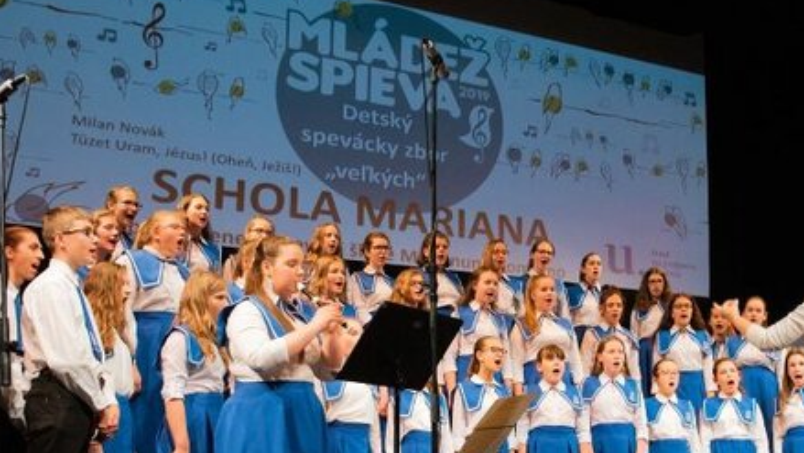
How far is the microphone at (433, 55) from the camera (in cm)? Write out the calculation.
Edges: (425, 38), (444, 78)
Real size parallel to the image plane ≈ 15.8 cm
Size in pixels = √((444 - 425)² + (78 - 38)²) = 44 px
Focal length ≈ 1090 px
Depth = focal length × real size / size in pixels = 1090 × 15.8 / 44 = 391.4 cm
